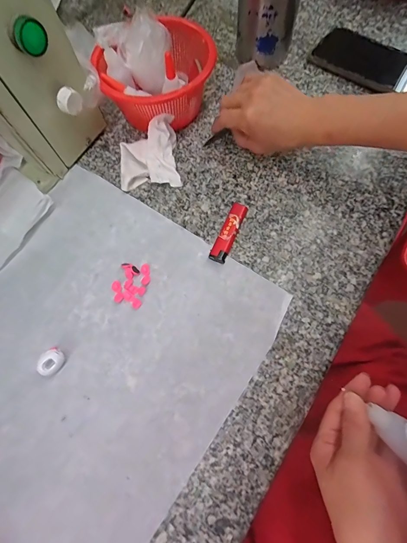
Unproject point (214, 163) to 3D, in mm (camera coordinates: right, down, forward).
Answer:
(14, -141, 375)

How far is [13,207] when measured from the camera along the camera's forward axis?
344mm

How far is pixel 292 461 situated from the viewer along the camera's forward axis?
0.315 meters

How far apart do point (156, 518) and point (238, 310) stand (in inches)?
7.73

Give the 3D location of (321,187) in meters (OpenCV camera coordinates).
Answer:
(0.146, -0.103, 0.354)

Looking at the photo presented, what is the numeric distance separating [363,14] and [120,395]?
659 millimetres

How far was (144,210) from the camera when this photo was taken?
0.352 metres

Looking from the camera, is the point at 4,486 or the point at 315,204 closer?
the point at 4,486

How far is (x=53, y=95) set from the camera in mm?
311

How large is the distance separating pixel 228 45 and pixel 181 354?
476 millimetres

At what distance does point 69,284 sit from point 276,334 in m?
0.235

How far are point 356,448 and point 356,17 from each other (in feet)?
2.000

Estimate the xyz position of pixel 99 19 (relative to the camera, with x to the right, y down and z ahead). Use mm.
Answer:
(-182, -439, 501)

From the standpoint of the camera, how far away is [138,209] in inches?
13.92

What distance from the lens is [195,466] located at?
25.7 cm

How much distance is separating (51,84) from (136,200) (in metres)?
0.144

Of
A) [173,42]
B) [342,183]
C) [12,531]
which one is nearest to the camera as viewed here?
[12,531]

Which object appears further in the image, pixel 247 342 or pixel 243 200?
pixel 243 200

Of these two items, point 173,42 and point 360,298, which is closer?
point 360,298

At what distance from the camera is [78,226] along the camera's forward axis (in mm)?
350

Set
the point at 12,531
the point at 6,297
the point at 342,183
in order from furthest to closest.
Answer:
the point at 342,183 > the point at 6,297 > the point at 12,531

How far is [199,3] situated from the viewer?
0.499m

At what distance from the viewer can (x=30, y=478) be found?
0.256m
